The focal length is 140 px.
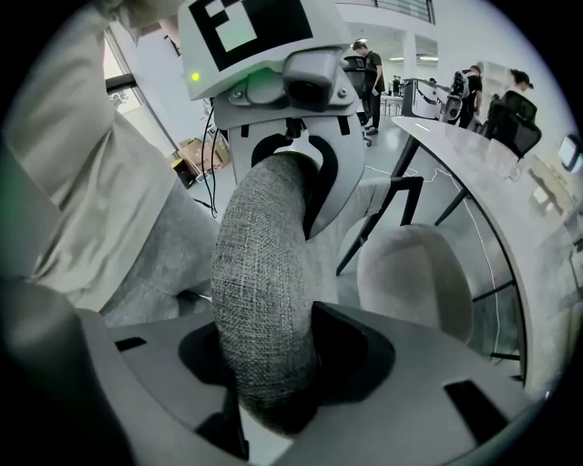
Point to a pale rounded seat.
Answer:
(419, 272)

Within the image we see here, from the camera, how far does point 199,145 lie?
2.20 m

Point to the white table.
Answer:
[511,181]
